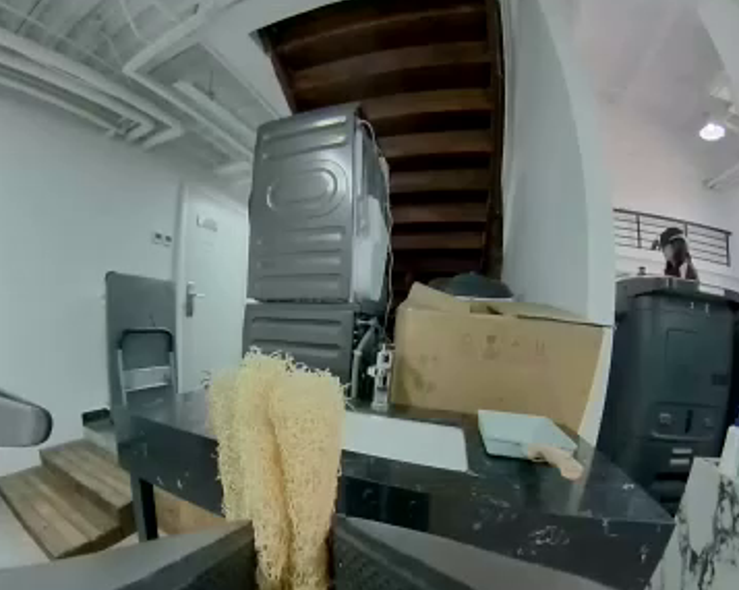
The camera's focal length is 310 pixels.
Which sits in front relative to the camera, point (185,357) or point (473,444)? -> point (473,444)
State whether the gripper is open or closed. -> The gripper is closed around a pale yellow, fibrous object.
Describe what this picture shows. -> A gripper holds a pale yellow, fibrous object in front of a dark countertop with a sink, with a cardboard box, stacked grey appliances and the underside of a wooden staircase behind it.
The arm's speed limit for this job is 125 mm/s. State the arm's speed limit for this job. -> The speed limit is 125 mm/s.
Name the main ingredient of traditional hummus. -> Chickpeas
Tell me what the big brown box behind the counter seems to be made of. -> It seems to be made of cardboard.
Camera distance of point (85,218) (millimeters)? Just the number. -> 1733
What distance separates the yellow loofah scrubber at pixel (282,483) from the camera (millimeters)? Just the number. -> 83
